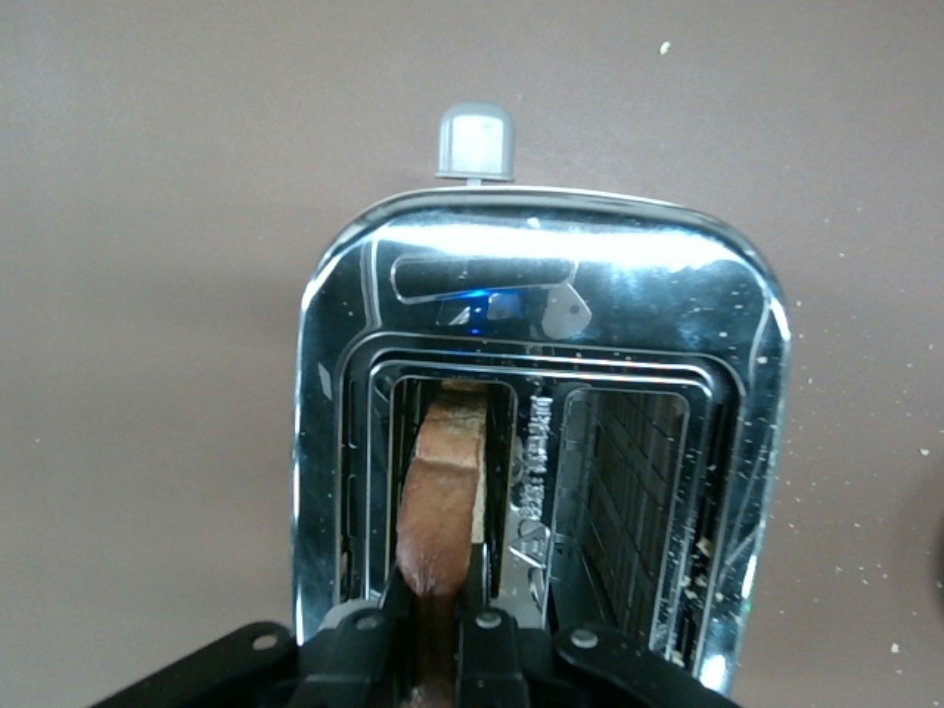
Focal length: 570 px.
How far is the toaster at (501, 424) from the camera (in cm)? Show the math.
Physical size ≈ 14.6 cm
Edge pixels: (295, 400), (775, 456)
Size in the image = √((775 - 295)² + (456 - 400)²) = 483 px
Depth = focal length · physical size / size in the image = 570 · 14.6 / 483 = 17.2 cm
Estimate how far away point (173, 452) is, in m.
0.363
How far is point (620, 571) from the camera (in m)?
0.216
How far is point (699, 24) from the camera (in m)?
0.309
